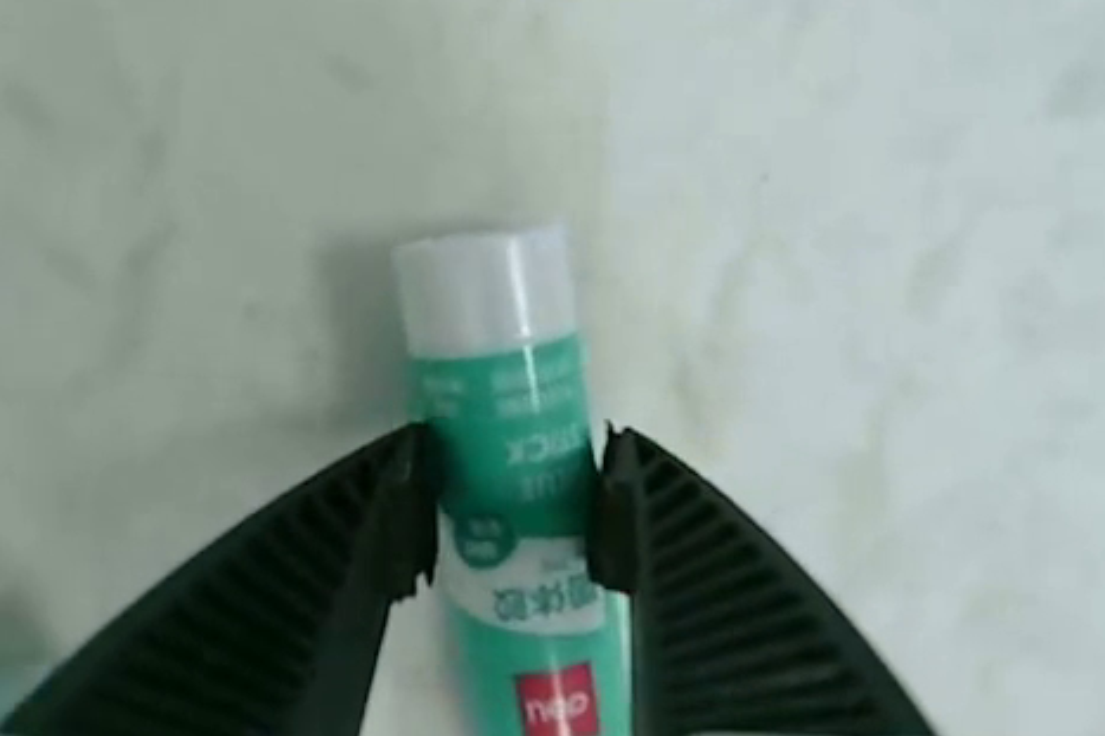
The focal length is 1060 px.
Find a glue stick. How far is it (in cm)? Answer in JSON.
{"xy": [488, 301], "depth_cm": 12.7}
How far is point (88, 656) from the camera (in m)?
0.094
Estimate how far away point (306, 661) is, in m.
0.094
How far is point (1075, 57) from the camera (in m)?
0.165
